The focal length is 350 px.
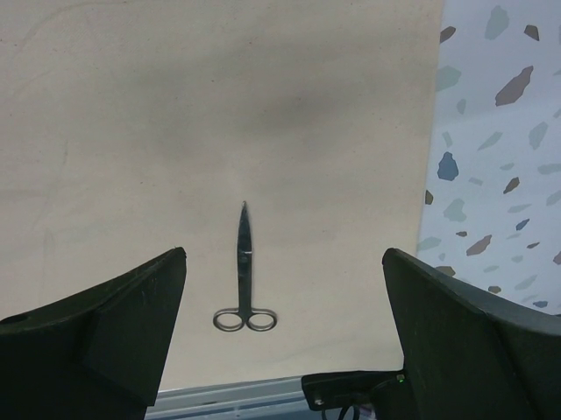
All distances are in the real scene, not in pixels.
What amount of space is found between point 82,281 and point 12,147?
0.107 m

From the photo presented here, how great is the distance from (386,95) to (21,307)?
0.298m

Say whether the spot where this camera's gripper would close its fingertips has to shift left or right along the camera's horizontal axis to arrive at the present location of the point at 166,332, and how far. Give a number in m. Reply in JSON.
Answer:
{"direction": "left", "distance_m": 0.043}

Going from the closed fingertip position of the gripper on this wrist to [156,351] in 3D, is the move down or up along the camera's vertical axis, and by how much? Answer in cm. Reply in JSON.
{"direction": "down", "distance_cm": 2.8}

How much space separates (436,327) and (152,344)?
0.088 metres

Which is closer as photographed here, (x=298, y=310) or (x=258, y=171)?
(x=258, y=171)

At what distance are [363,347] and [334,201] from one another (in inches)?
7.04

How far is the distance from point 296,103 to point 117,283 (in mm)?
121

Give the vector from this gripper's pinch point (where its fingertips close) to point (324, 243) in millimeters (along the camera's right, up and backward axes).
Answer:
(27, -2, -89)

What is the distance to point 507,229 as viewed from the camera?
244mm

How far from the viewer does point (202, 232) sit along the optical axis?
0.225 metres

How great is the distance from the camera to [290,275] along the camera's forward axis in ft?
0.841

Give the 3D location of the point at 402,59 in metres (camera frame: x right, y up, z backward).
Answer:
(0.056, 0.076, -0.165)

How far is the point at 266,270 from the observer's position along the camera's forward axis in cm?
25.2

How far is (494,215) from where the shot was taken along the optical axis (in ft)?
0.773

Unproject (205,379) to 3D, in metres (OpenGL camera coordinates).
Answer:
(-0.083, -0.165, -0.345)

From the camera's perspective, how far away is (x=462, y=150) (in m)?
0.202

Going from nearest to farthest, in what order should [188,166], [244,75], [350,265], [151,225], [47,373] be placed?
1. [47,373]
2. [244,75]
3. [188,166]
4. [151,225]
5. [350,265]

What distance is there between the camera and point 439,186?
218 millimetres

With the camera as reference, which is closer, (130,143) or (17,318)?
(17,318)

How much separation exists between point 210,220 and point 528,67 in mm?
194

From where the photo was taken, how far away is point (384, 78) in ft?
0.559

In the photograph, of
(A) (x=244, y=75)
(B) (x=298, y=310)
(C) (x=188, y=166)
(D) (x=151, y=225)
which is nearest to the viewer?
(A) (x=244, y=75)

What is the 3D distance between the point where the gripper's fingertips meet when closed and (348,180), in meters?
0.079

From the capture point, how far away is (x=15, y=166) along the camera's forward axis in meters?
0.187

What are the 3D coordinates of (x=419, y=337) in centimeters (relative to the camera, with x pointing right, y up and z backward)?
(4.2, -3.9, -11.0)

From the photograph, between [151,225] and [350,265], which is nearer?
[151,225]
